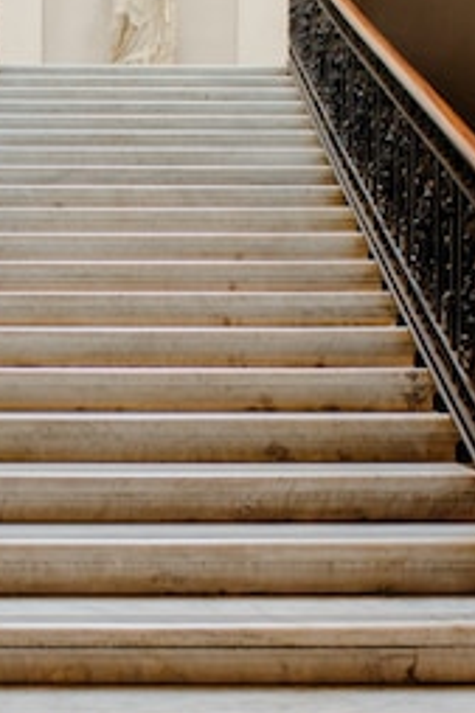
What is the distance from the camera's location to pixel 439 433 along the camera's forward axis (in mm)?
3149

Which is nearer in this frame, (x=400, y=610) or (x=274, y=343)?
(x=400, y=610)

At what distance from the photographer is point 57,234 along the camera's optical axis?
412 centimetres

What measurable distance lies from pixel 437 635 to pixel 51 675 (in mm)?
777

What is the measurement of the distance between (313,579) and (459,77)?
161 inches

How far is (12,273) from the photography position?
12.7 ft

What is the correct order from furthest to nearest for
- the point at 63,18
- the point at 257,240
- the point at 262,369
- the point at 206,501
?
1. the point at 63,18
2. the point at 257,240
3. the point at 262,369
4. the point at 206,501

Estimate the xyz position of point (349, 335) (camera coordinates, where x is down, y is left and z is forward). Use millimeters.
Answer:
(-67, -351, 3572)

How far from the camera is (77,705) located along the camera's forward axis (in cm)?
209

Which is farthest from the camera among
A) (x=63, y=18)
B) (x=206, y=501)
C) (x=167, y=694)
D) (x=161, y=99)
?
(x=63, y=18)

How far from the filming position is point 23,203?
4497 mm

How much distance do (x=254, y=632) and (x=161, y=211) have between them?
7.81ft

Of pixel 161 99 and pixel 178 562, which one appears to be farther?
pixel 161 99

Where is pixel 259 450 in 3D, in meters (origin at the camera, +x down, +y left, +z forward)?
(0.26, -0.06, 3.09)

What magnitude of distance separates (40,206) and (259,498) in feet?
6.79

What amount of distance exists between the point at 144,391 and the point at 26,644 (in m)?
1.17

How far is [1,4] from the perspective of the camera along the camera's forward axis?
8.47m

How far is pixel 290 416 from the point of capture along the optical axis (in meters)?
3.13

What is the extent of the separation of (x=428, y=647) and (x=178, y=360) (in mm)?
1454

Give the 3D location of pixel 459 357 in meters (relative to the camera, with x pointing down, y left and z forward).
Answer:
(0.00, -0.62, 3.20)

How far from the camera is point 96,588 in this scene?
99.3 inches

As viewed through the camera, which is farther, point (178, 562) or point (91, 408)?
point (91, 408)

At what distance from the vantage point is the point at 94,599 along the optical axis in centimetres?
250
